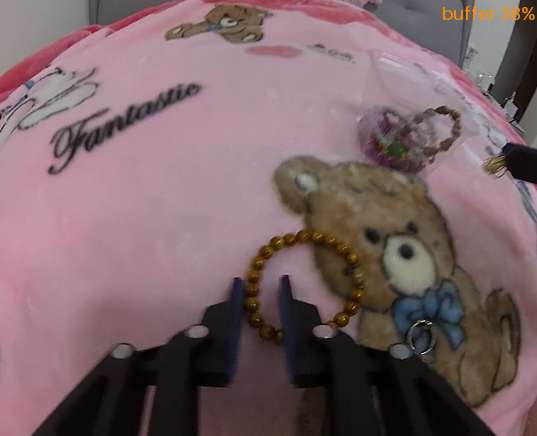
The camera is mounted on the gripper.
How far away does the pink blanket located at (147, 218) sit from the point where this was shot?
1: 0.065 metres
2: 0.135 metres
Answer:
2
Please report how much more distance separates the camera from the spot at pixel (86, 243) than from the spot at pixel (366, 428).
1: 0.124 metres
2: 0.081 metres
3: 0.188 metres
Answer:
2
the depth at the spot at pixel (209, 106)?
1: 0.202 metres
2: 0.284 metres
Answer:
1
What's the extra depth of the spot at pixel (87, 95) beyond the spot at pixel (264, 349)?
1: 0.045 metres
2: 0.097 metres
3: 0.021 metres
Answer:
2
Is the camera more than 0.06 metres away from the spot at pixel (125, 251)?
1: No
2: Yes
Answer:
2
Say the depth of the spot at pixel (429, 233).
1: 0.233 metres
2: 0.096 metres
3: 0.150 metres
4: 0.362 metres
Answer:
3
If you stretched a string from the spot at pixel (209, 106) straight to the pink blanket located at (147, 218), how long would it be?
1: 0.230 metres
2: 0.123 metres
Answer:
2
